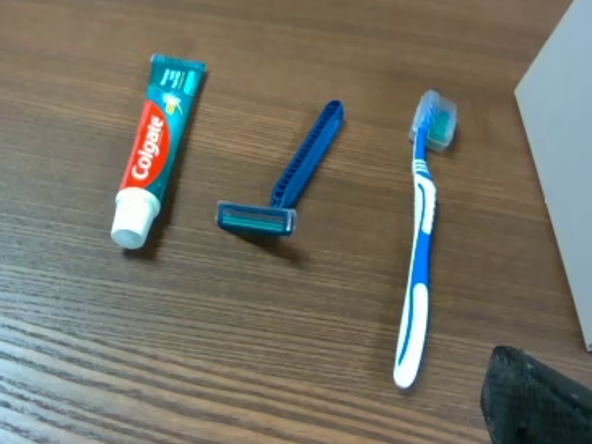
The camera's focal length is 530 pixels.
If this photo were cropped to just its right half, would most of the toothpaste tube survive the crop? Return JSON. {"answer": "no"}
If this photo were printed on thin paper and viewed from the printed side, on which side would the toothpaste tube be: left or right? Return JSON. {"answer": "left"}
